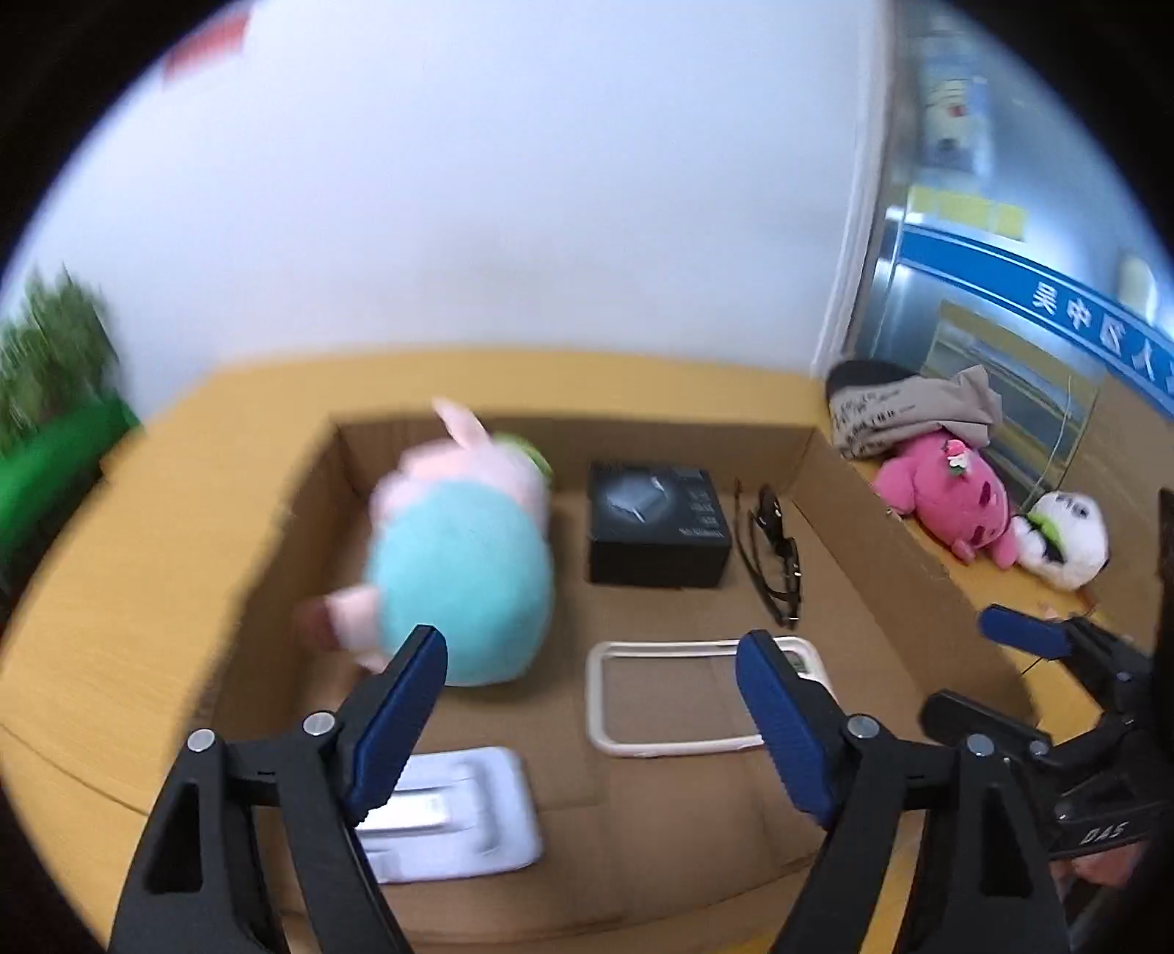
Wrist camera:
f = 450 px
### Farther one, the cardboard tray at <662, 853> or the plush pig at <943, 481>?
plush pig

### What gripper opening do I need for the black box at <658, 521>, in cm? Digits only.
10.0

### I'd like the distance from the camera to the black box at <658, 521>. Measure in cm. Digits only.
31.3

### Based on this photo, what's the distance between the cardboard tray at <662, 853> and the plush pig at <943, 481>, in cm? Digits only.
47.8

